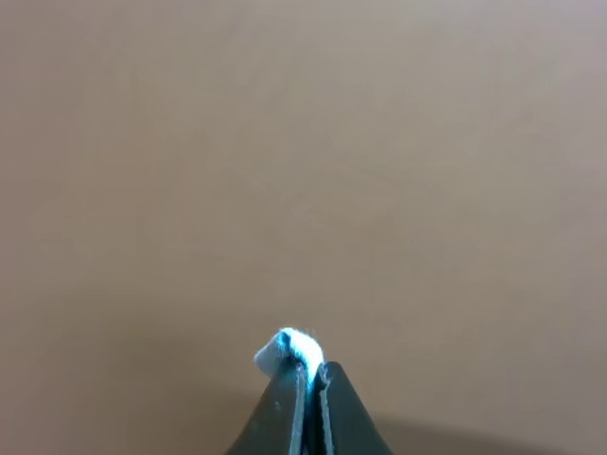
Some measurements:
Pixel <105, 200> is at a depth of 24.7 cm.
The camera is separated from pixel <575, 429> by 36.7 cm.
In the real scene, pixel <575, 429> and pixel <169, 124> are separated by 41.7 cm, point to point.
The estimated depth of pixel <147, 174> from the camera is 23.9 cm.
